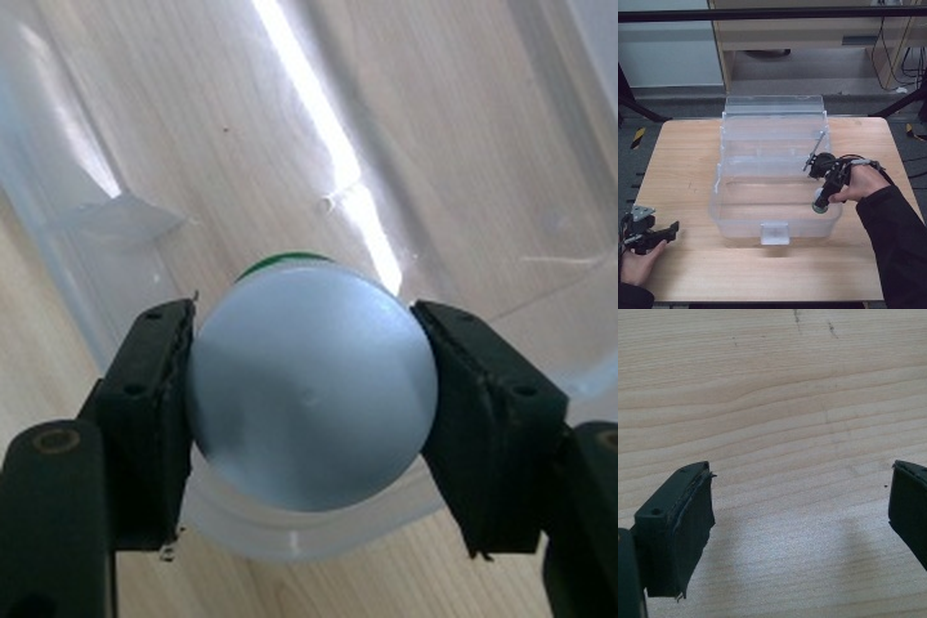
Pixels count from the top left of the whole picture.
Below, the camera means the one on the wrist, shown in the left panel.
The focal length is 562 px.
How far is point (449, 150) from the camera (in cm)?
22.2
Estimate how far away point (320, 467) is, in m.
0.085
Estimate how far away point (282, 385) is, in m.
0.085
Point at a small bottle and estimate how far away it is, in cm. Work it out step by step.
Pixel: (304, 382)
Endpoints: (210, 316), (411, 460)
Apparent span = √((411 − 210)² + (460 − 316)²) = 247 px
Physical span ≈ 3.8 cm
Distance from the camera = focal length × physical span ÷ apparent span = 562 × 3.8 ÷ 247 = 8.6 cm
